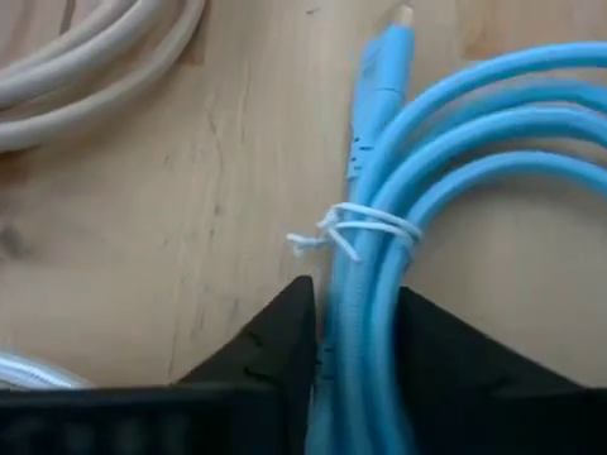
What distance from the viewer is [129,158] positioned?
11.6cm

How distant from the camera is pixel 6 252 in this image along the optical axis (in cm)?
10.5

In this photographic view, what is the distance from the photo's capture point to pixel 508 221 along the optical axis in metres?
0.117

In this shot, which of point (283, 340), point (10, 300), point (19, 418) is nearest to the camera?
point (19, 418)

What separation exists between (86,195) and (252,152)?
4.6 centimetres

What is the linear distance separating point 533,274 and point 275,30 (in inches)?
4.27

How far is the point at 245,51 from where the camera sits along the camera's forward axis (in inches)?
5.09

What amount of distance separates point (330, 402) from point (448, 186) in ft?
0.197

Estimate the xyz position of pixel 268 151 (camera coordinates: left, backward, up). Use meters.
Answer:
(0.010, -0.120, 0.022)

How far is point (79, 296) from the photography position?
0.104 meters

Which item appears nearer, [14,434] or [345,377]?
[14,434]

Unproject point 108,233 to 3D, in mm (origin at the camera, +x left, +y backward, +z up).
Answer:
(51, -109, -2)

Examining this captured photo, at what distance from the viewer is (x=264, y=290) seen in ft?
0.353

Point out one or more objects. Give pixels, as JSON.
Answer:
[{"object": "white tie", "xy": [338, 220]}]

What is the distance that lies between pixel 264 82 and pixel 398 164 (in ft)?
0.165

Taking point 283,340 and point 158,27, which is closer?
point 283,340

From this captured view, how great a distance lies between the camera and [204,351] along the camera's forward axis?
10.2cm

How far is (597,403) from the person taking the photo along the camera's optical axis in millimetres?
37
